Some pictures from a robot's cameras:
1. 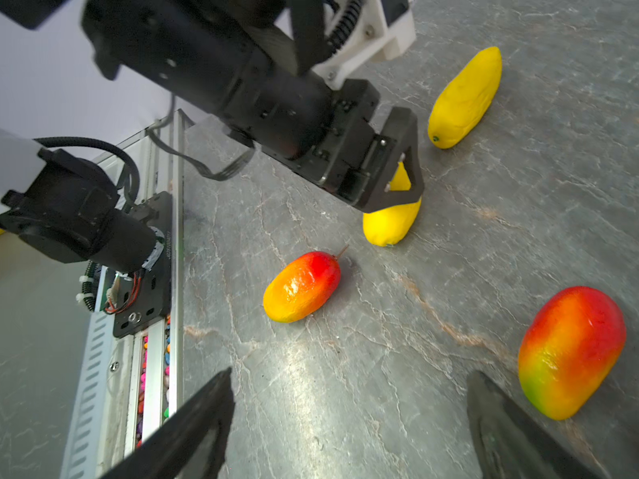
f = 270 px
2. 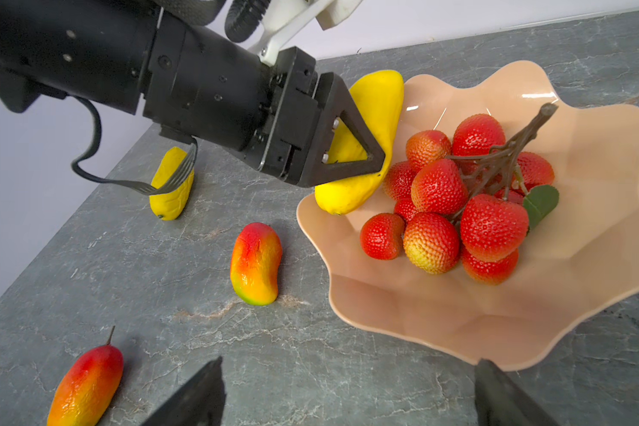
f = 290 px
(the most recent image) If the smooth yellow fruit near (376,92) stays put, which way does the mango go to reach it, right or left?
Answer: Right
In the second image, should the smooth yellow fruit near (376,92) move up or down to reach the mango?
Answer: Down
